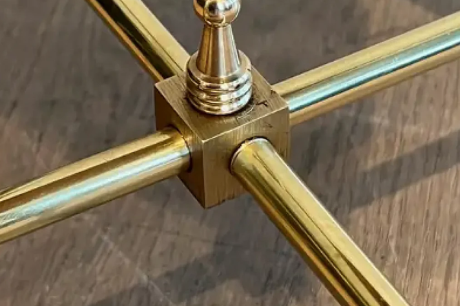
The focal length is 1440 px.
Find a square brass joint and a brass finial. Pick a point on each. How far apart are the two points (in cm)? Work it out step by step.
Square brass joint: pixel (220, 134), depth ≈ 31.8 cm
Brass finial: pixel (219, 53), depth ≈ 31.1 cm
Difference across the image ≈ 1.8 cm
Depth difference = 31.8 - 31.1 = 0.7 cm
Distance = √(difference across the image² + depth difference²) = √(1.8² + 0.7²) = 1.9 cm
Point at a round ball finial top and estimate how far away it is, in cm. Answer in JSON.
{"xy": [217, 2], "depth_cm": 30.2}
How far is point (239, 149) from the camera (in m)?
0.323
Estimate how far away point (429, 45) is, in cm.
34.9
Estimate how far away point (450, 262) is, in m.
0.385
